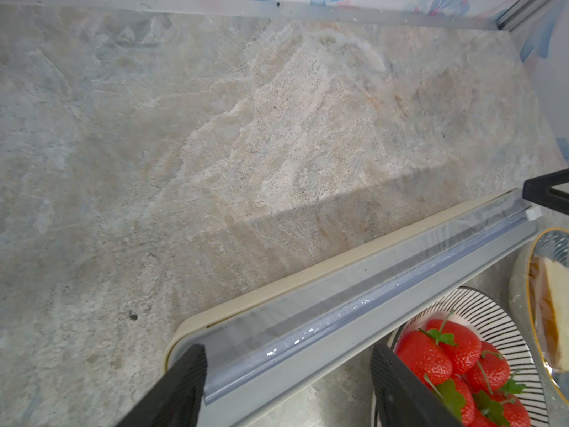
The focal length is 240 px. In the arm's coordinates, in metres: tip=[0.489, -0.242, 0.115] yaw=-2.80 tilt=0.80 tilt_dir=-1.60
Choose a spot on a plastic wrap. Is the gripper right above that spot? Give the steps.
Plastic wrap: pixel (549, 319)
Spot straight below the gripper: (246, 320)
Offset right in the image ~ 0.331 m
Offset up in the image ~ -0.010 m
Image right, in the arm's axes = (cos(yaw), sin(yaw)) = (cos(-2.80), sin(-2.80)) = (-0.942, -0.335)
Image up, in the arm's axes = (-sin(yaw), cos(yaw)) = (0.335, -0.942)
Move = offset right * image right + offset up * image up = 0.331 * (-0.942, -0.335) + (-0.010) * (0.335, -0.942) = (-0.315, -0.101) m
Goal = tip + move = (0.489, -0.242) + (-0.315, -0.101) = (0.174, -0.343) m
Distance to move = sqrt((-0.315)**2 + (-0.101)**2) = 0.331 m
Lined up (within 0.02 m)? 0.331 >= 0.02, so no
